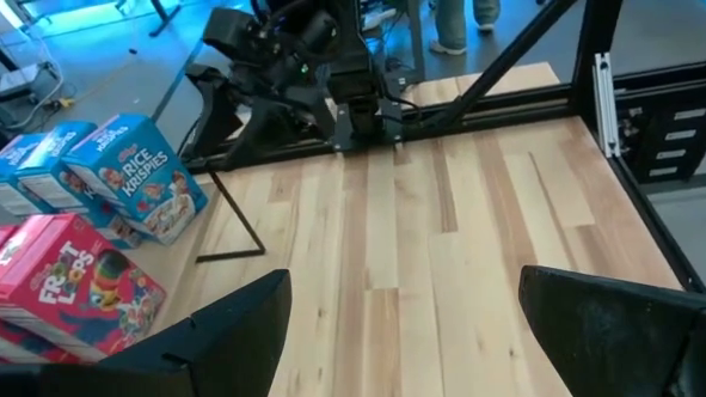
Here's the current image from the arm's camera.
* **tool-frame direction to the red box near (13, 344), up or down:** down
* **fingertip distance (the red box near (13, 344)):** 13 in
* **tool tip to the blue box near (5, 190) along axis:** 10 in
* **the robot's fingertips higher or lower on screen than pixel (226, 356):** higher
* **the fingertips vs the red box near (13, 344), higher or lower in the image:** higher
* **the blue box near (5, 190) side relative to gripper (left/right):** left
